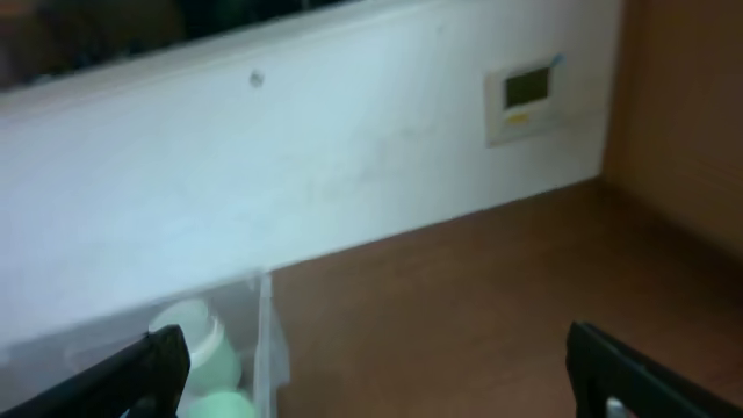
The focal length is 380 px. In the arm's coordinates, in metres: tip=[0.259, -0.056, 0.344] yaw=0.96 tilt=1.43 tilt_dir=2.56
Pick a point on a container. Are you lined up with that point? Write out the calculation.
Container: at (266, 337)
Spot straight below the gripper: below the picture
Error right in the picture ≈ -0.156 m
Error up in the picture ≈ 0.197 m
Picture right, in the arm's axes = (cos(yaw), sin(yaw)) = (cos(0.96), sin(0.96)) = (0.574, 0.819)
Picture up, in the arm's axes = (-sin(yaw), cos(yaw)) = (-0.819, 0.574)
Move = error right · picture right + error up · picture up = -0.156 · (0.574, 0.819) + 0.197 · (-0.819, 0.574) = (-0.251, -0.015) m
Target = tip + move = (0.259, -0.056) + (-0.251, -0.015) = (0.008, -0.071) m
Distance to move = √((-0.251)² + (-0.015)²) = 0.251 m
Lined up (within 0.02 m)? 0.251 ≥ 0.02, so no
